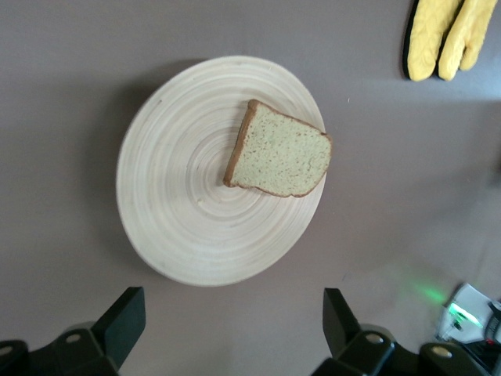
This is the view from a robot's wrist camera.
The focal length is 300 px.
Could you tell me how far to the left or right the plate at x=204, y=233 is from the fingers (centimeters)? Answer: 5.6 cm left
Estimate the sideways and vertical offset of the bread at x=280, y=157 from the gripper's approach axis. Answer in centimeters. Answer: 4.7 cm right / 8.7 cm up
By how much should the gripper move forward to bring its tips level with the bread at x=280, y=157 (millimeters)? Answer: 256 mm
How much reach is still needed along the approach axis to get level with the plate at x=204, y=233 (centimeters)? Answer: 24.7 cm
